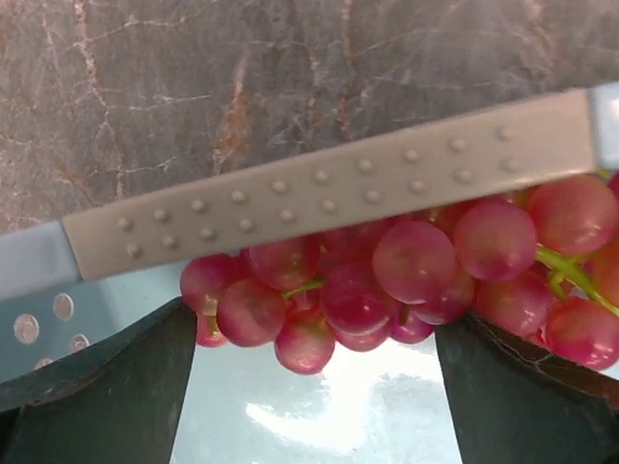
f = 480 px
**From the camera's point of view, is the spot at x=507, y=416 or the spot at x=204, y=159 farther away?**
The spot at x=204, y=159 is the farther one.

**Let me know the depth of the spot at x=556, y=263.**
Around 12.1 cm.

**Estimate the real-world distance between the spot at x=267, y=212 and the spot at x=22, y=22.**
The distance is about 11.8 cm.

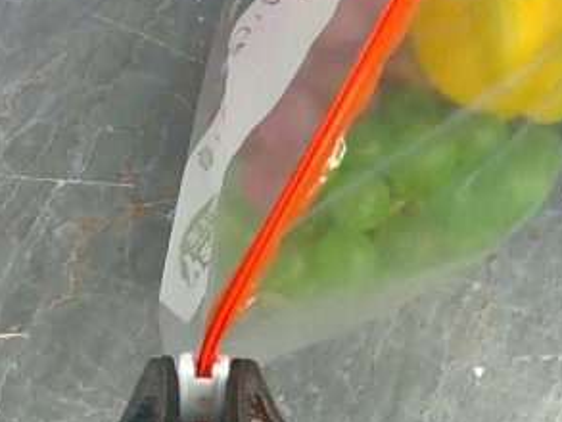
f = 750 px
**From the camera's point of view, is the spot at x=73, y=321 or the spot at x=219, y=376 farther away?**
The spot at x=73, y=321 is the farther one.

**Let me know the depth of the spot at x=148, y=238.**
Around 36.0 cm.

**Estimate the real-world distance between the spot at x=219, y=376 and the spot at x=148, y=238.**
The distance is about 23.8 cm.

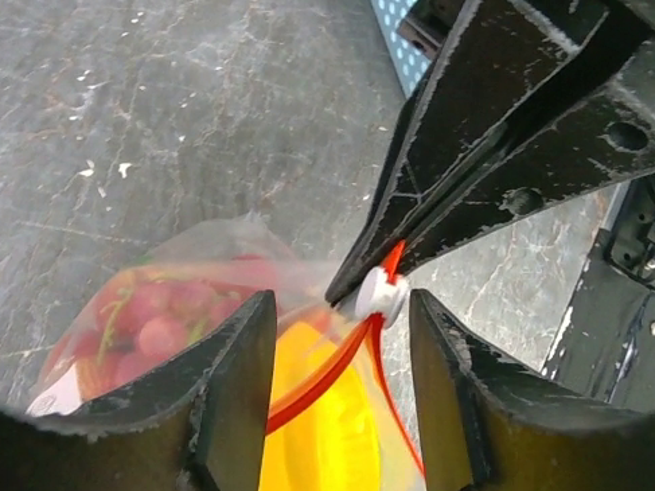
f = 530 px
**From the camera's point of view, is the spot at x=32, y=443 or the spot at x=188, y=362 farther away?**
The spot at x=188, y=362 is the farther one.

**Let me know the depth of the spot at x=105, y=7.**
Around 39.6 cm.

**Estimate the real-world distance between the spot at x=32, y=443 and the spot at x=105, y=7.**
The distance is about 43.3 cm.

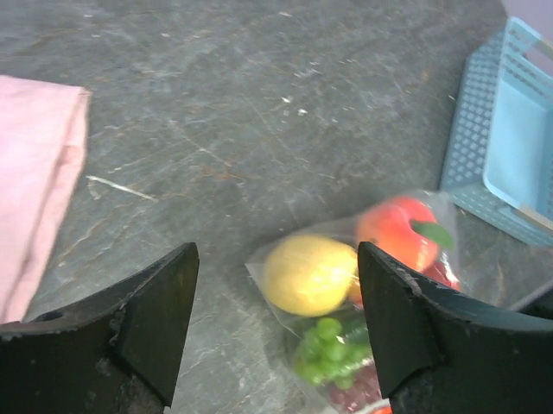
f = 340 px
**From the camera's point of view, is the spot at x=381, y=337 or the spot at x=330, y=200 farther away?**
The spot at x=330, y=200 is the farther one.

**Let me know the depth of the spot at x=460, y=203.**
Around 47.0 cm.

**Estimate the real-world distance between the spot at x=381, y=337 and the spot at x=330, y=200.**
The distance is about 30.5 cm.

